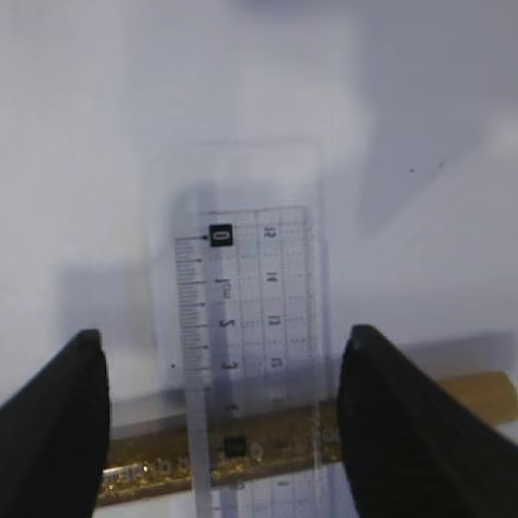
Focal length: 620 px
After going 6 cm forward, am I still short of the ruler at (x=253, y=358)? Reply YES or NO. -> NO.
